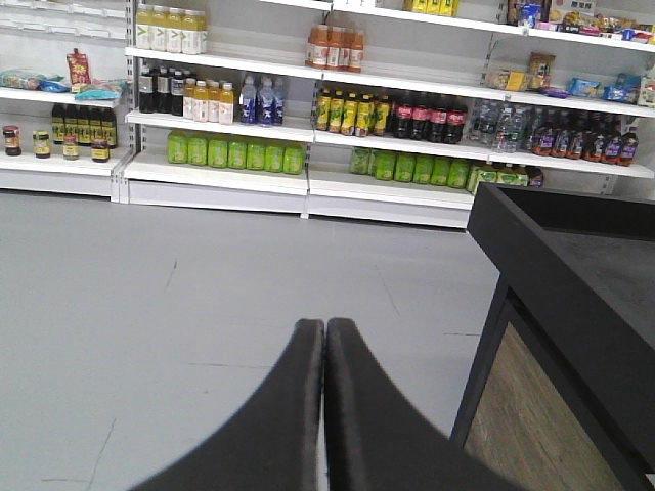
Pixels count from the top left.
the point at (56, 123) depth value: 103.1 inches
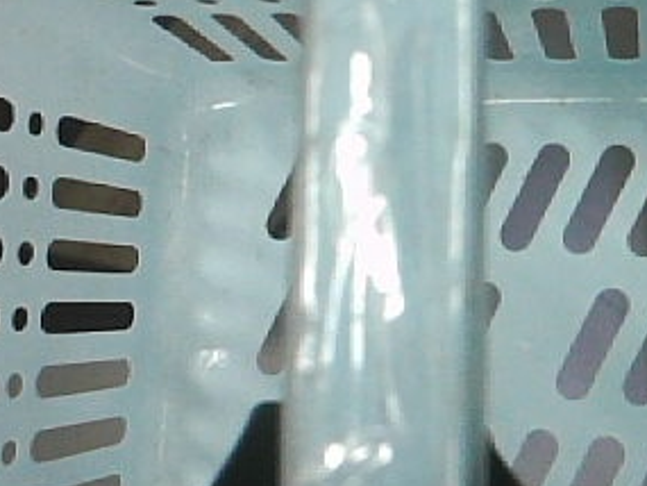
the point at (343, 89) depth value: 3.4 inches
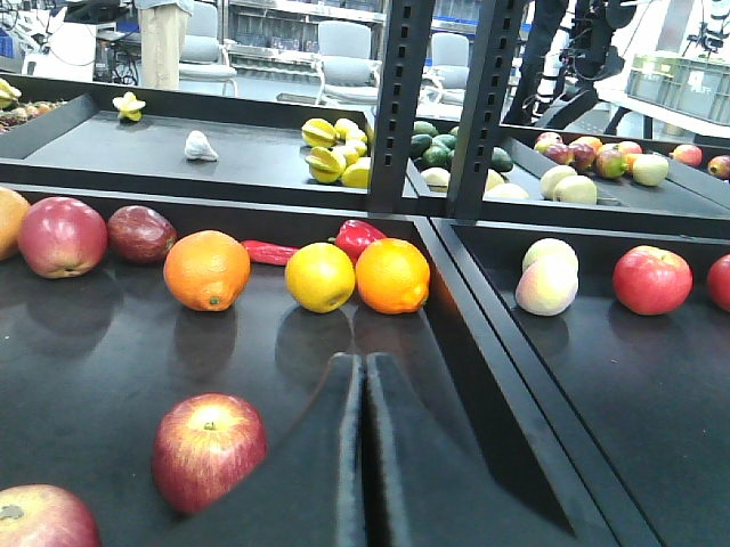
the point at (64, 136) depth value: 49.5 inches
